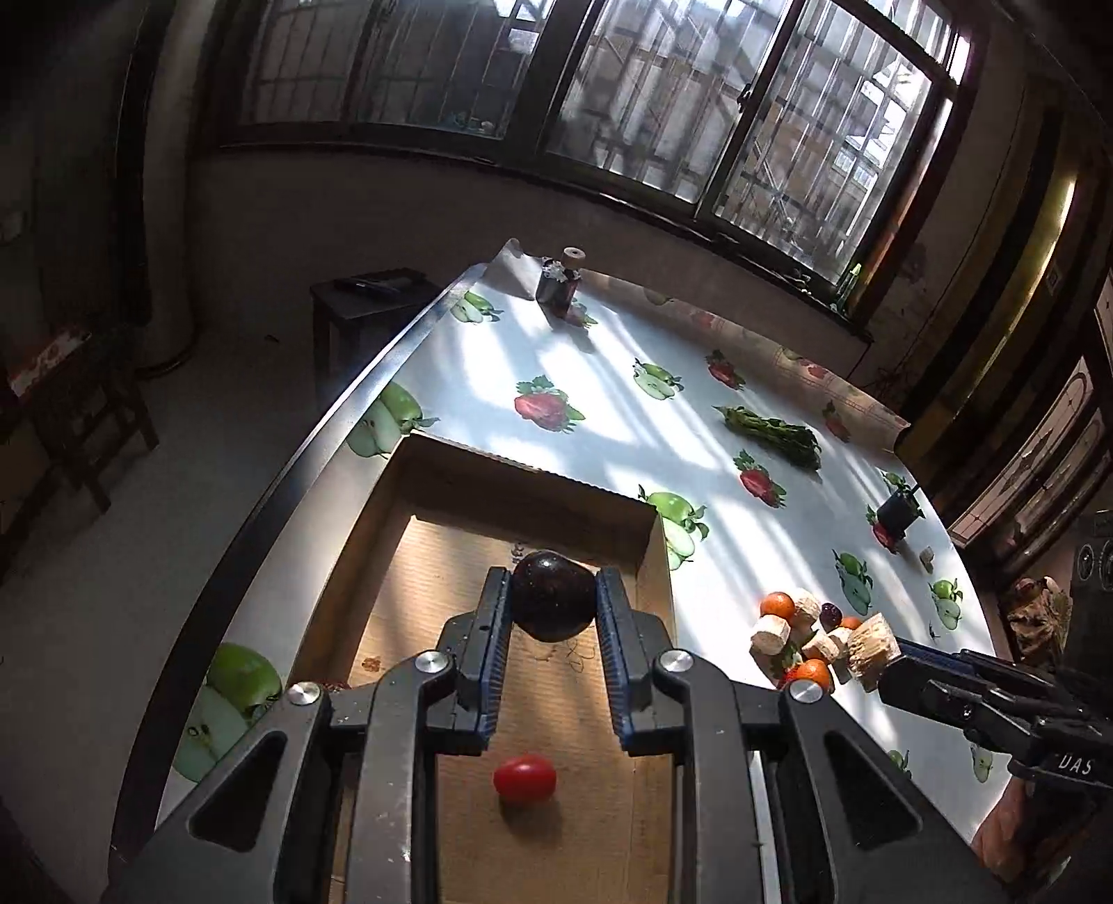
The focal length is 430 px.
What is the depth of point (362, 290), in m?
1.026
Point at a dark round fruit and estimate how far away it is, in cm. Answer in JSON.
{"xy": [550, 588], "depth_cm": 11.3}
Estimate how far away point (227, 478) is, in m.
1.025
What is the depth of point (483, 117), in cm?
107.4
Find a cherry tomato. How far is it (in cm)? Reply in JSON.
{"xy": [523, 779], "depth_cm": 17.3}
